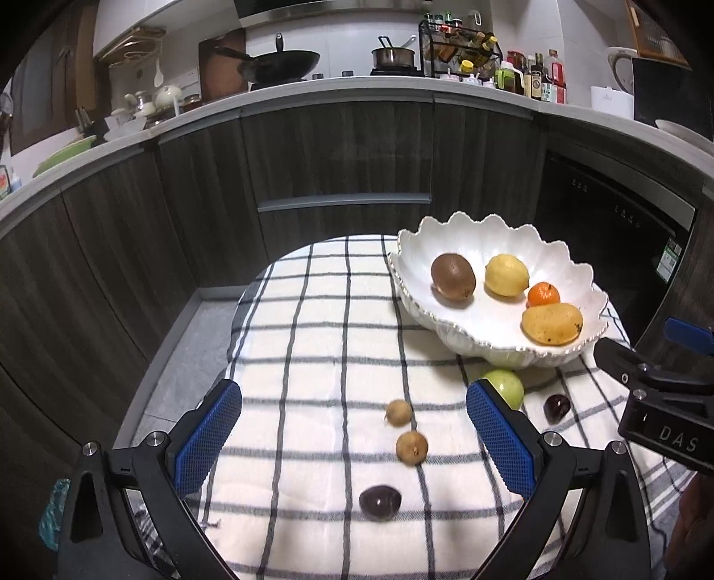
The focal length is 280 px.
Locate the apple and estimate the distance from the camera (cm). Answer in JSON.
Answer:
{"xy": [506, 387], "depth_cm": 19.4}

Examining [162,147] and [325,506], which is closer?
[325,506]

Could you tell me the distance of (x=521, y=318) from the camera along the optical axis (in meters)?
0.299

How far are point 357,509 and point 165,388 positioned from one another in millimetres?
933

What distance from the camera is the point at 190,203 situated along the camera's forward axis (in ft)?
2.720

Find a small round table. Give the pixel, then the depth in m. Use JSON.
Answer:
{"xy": [285, 277], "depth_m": 0.404}

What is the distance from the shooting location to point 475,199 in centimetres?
82.3

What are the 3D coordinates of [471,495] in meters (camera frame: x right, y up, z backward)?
(0.091, -0.150, -0.161)

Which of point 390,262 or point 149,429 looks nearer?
point 390,262

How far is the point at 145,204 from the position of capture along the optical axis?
706mm

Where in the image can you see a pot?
(393, 55)

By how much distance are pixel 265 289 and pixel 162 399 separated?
74.6 cm

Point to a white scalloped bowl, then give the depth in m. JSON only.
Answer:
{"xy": [411, 249], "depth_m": 0.356}

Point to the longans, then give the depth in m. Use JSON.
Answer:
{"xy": [399, 412], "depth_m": 0.212}

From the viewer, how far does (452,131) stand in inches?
26.79

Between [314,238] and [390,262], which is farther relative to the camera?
[314,238]

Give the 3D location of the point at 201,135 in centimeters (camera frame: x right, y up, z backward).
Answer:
(-50.2, 55.0, -67.2)

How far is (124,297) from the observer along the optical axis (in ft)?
2.108

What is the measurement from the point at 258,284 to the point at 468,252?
0.324 metres

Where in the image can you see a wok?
[280, 60]

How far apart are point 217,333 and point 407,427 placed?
3.213 ft

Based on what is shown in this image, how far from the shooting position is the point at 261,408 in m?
0.236

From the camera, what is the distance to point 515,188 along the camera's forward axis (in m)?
0.775
